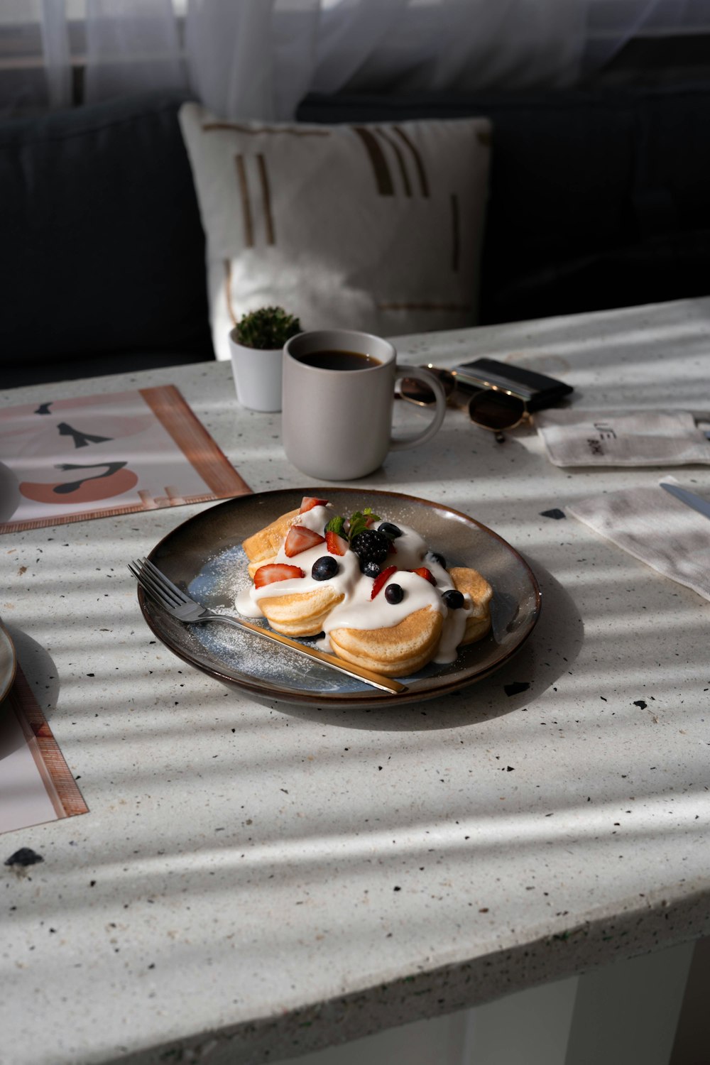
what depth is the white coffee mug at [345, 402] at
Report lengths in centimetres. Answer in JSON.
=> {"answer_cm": 112.9}
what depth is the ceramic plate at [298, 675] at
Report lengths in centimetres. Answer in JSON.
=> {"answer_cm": 93.1}
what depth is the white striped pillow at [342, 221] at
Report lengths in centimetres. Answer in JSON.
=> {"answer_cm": 173.3}
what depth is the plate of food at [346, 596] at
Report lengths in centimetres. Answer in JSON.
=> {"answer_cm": 95.2}
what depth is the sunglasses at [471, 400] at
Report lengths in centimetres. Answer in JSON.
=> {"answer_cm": 127.2}
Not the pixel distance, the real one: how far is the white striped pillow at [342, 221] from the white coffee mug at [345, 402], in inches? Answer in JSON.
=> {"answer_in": 26.0}
